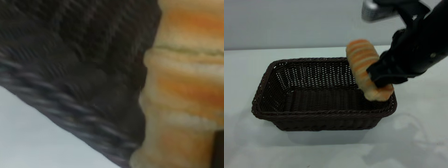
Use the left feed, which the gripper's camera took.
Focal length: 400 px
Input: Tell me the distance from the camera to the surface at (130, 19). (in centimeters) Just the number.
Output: 28.9
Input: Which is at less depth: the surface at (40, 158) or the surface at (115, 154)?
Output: surface at (115, 154)
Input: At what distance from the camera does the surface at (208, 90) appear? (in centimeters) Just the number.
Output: 10.8
